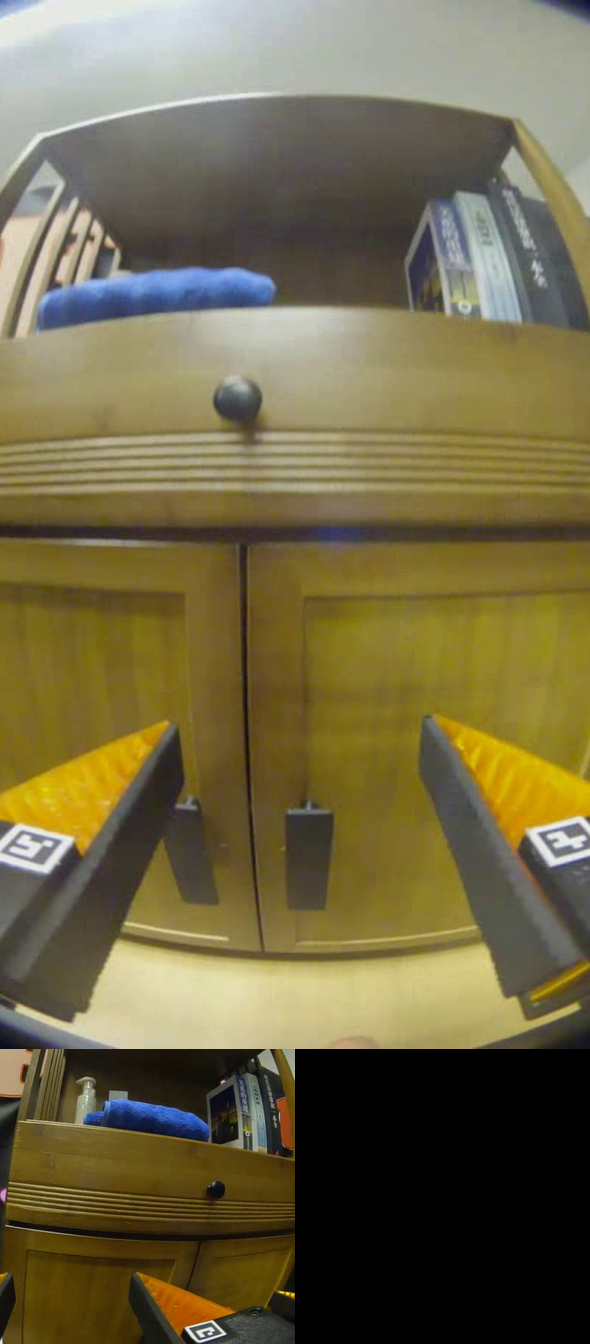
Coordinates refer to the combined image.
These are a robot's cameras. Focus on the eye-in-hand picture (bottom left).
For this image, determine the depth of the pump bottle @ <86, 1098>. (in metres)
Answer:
In camera coordinates, the pump bottle @ <86, 1098> has a depth of 0.465 metres.
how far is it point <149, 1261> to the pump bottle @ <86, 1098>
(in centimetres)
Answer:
The pump bottle @ <86, 1098> lies at a distance from point <149, 1261> of about 40.4 centimetres.
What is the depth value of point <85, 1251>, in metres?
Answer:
Relative to the camera, point <85, 1251> sits at a depth of 0.279 metres.
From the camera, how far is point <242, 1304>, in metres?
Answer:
Point <242, 1304> appears at a camera distance of 0.385 metres.
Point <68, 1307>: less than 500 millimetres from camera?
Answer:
yep
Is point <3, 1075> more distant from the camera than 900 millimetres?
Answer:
nope
